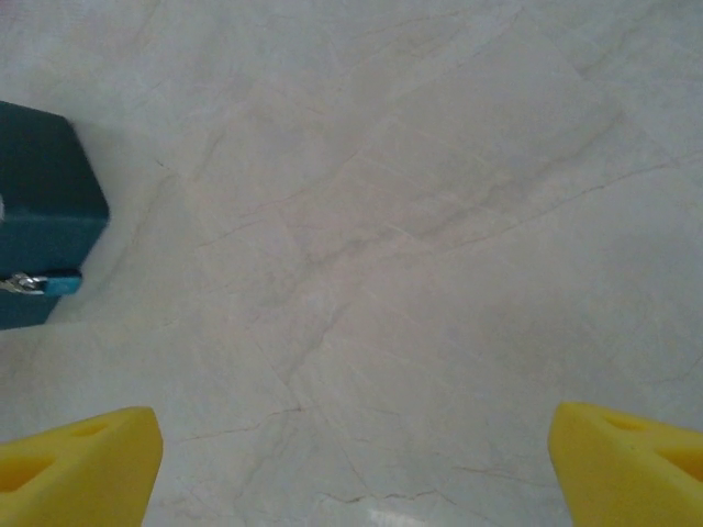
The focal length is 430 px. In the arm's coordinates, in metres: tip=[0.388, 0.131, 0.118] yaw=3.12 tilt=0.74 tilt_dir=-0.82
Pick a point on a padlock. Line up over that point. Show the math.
Padlock: pixel (22, 283)
Spot straight below the gripper: (487, 356)
Offset right in the image ~ -0.357 m
Offset up in the image ~ 0.033 m
Image right, in the arm's axes = (cos(yaw), sin(yaw)) = (cos(3.12), sin(3.12)) = (-1.000, 0.022)
Image up, in the arm's axes = (-sin(yaw), cos(yaw)) = (-0.022, -1.000)
Move = offset right * image right + offset up * image up = -0.357 * (-1.000, 0.022) + 0.033 * (-0.022, -1.000) = (0.356, -0.041) m
Goal = tip + move = (0.388, 0.131) + (0.356, -0.041) = (0.744, 0.090) m
Distance to move = sqrt(0.356**2 + (-0.041)**2) = 0.358 m
Lined up to begin with (within 0.02 m)? 0.358 >= 0.02, so no
